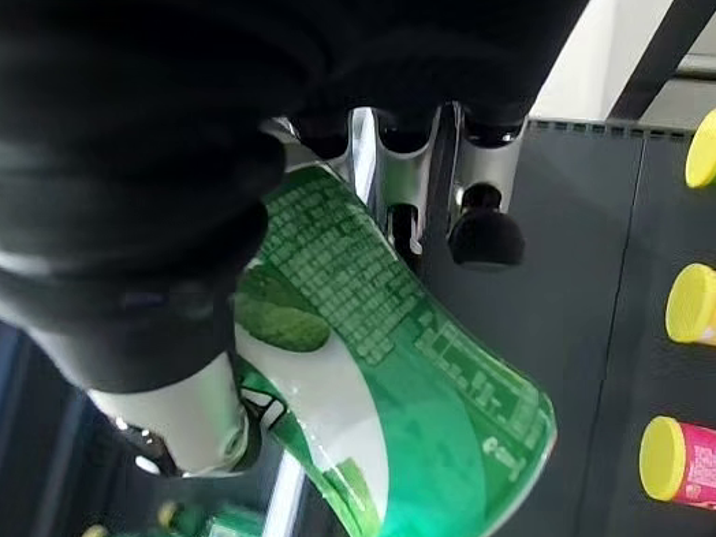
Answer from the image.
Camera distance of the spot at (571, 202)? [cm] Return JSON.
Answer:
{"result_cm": 56.9}
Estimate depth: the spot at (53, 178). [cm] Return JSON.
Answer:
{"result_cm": 5.2}
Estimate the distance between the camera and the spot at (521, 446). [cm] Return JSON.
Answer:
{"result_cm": 10.2}
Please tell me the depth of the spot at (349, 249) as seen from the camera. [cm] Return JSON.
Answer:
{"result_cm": 11.0}
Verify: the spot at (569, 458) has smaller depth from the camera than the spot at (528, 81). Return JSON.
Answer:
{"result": false}
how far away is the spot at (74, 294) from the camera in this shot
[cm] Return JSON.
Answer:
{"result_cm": 6.2}
